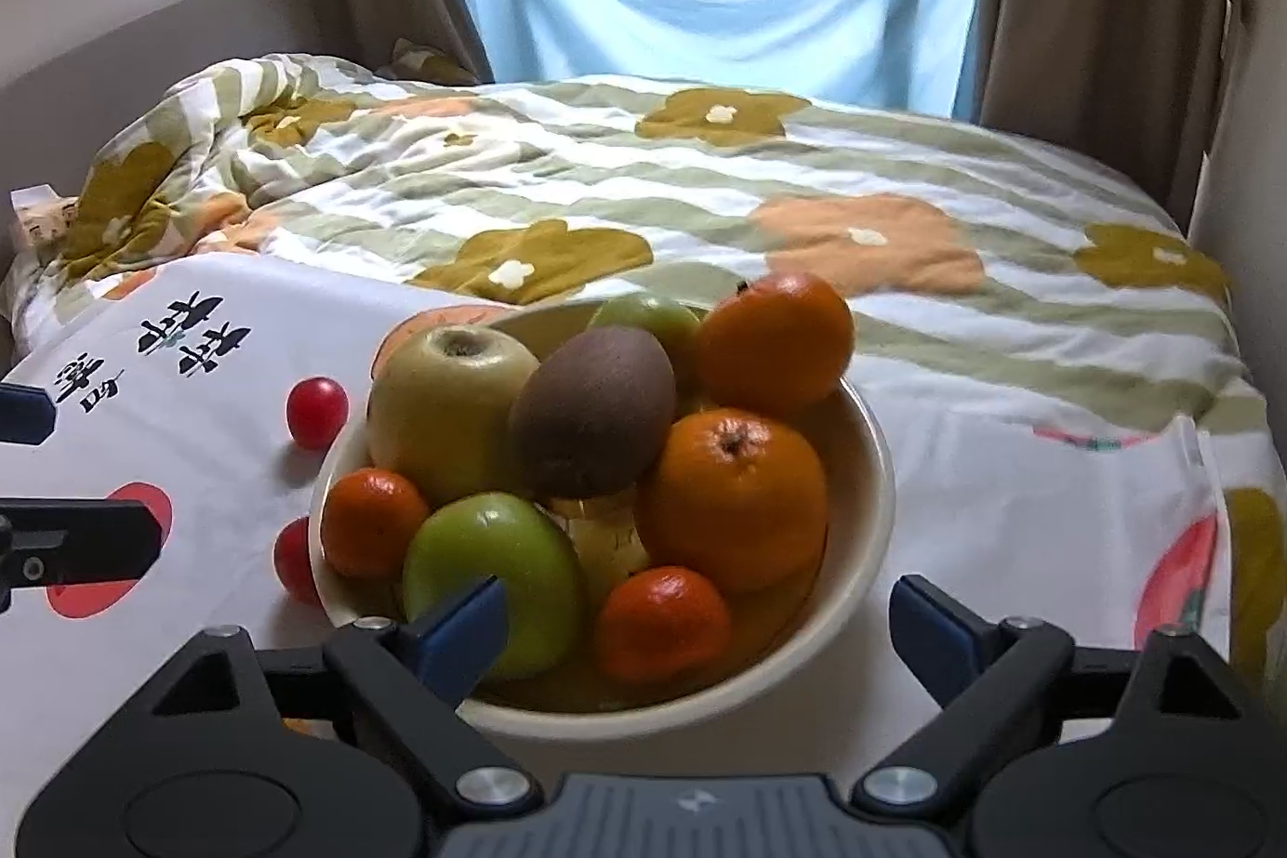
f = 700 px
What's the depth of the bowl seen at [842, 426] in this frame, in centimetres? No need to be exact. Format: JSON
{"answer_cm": 24}

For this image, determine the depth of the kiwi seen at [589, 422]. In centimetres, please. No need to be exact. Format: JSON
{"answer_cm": 20}

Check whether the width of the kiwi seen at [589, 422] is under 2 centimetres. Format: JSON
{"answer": false}

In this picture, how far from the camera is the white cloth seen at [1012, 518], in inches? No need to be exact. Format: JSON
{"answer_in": 10}

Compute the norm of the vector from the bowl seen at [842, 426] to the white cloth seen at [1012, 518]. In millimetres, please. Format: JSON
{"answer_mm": 81}

